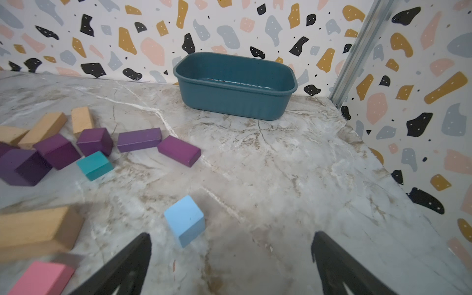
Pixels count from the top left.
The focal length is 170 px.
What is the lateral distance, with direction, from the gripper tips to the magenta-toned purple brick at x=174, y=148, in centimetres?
left: 9.0 centimetres

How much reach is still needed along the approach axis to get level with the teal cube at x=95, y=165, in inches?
4.6 inches

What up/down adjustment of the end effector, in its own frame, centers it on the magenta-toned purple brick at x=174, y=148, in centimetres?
down: 2.7 centimetres

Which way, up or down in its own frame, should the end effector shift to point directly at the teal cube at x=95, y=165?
down

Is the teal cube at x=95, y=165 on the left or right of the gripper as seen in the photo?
left

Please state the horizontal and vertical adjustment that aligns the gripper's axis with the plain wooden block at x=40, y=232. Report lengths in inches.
left: 6.6 inches and down: 1.5 inches

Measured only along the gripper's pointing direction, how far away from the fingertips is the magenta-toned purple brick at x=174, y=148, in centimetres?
16.0 centimetres

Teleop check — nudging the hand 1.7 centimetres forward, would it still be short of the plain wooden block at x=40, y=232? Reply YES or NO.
YES

